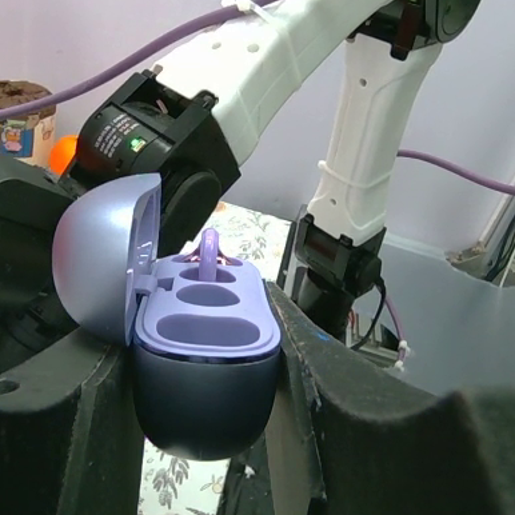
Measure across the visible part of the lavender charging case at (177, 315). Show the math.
Real size ≈ 5.5 cm
Edge pixels: (96, 188), (256, 438)
Apparent size = √((256 − 96)² + (438 − 188)²) = 297 px
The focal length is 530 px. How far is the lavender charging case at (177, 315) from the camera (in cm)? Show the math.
Depth = focal length × real size ÷ apparent size = 530 × 5.5 ÷ 297 = 9.8 cm
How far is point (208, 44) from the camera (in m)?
0.295
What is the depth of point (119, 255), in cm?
9.1
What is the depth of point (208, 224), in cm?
76.5
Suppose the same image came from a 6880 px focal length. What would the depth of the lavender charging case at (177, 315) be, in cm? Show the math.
Depth = focal length × real size ÷ apparent size = 6880 × 5.5 ÷ 297 = 127.4 cm
